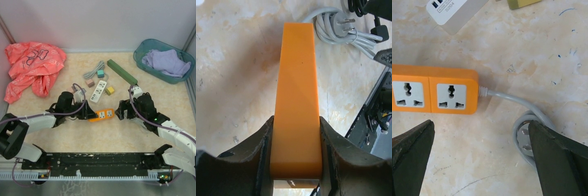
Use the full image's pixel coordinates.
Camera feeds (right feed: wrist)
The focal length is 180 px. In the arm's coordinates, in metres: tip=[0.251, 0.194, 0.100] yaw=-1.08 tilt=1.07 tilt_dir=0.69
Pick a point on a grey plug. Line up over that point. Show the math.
Grey plug: at (524, 138)
Where the gripper would land: (505, 125)
Offset right in the picture ~ 0.025 m
Offset up in the picture ~ -0.017 m
Picture right, in the arm's axes = (cos(yaw), sin(yaw)) = (cos(-1.08), sin(-1.08)) = (0.471, -0.882)
Picture up, in the arm's axes = (-sin(yaw), cos(yaw)) = (0.882, 0.471)
Move = offset right * picture right + offset up * picture up = 0.025 * (0.471, -0.882) + (-0.017) * (0.882, 0.471) = (-0.003, -0.030) m
New position = tip + move = (0.251, 0.194) + (-0.003, -0.030) = (0.248, 0.164) m
Length of the move = sqrt((-0.003)**2 + (-0.030)**2) = 0.030 m
Lined up already (within 0.02 m)? 0.030 >= 0.02, so no
